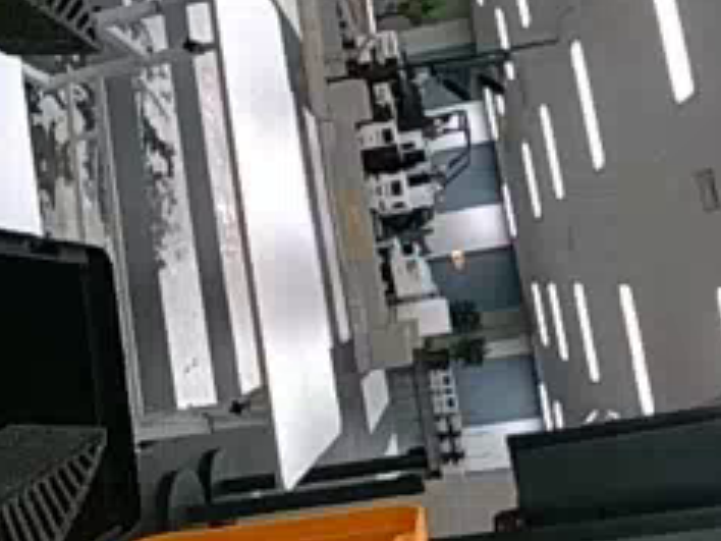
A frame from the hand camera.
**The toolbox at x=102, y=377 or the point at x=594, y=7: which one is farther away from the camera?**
The point at x=594, y=7, it's more distant.

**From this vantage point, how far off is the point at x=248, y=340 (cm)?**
Roughly 347.6 cm.

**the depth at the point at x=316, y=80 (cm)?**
It's about 652.3 cm away.

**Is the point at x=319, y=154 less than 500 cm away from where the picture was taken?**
No

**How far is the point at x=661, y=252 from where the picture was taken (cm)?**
Its depth is about 510.4 cm.

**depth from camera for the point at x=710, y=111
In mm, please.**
The camera is 3777 mm from the point at x=710, y=111.

